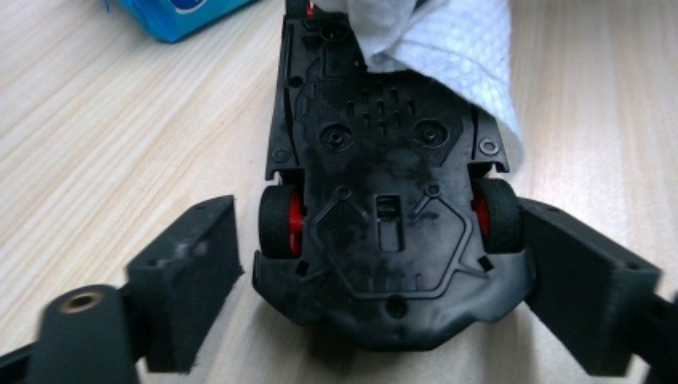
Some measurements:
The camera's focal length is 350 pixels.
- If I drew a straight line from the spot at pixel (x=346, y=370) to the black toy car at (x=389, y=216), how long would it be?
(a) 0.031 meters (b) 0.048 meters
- (b)
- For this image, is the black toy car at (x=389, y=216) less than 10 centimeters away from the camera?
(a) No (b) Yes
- (b)
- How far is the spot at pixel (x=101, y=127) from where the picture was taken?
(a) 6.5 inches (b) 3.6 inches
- (a)
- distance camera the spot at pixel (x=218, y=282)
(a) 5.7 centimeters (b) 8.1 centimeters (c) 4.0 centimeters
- (b)
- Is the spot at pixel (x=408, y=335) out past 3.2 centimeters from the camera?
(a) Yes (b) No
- (a)
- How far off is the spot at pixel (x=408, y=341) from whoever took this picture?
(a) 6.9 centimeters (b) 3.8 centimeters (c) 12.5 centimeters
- (a)
